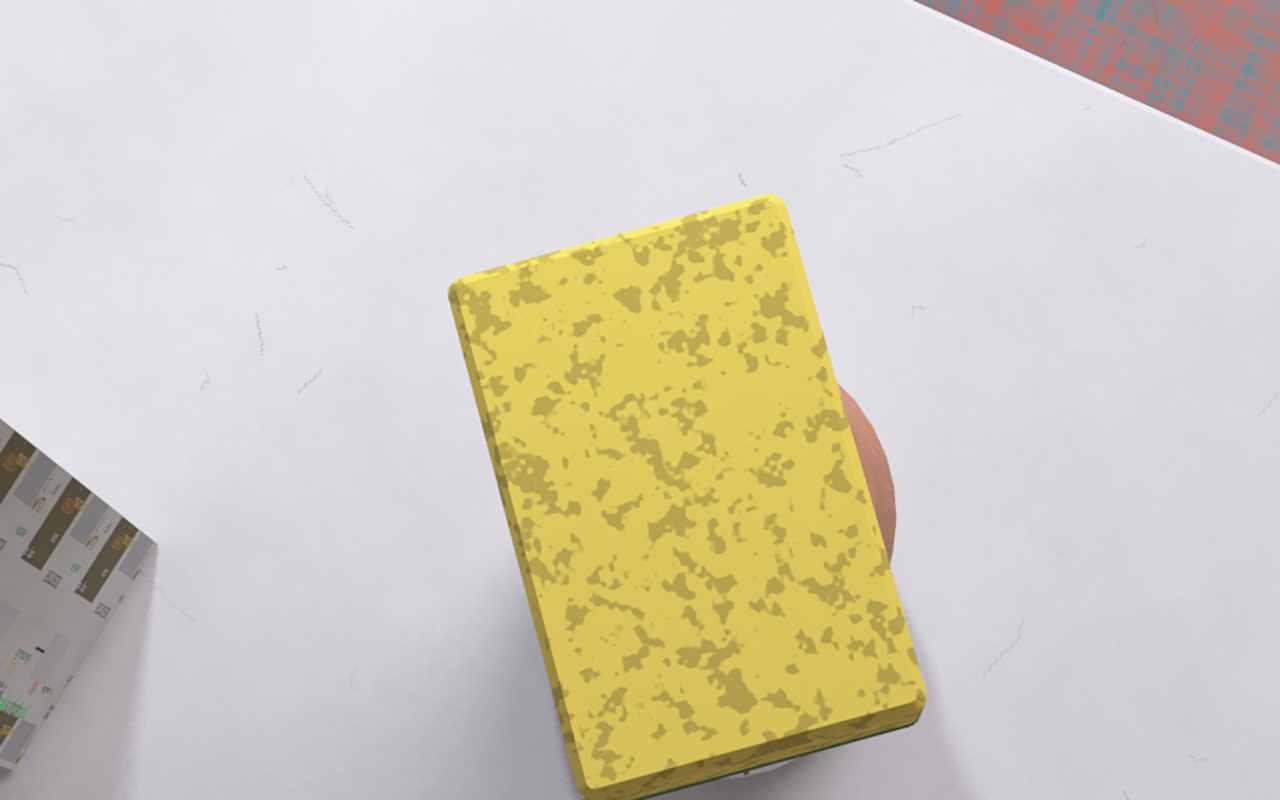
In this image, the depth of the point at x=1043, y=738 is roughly 76.3 cm.
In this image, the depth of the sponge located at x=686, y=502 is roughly 60.1 cm.
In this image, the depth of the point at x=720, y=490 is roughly 60.2 cm.
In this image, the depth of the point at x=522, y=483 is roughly 60.4 cm.
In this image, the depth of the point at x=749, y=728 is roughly 59.2 cm.
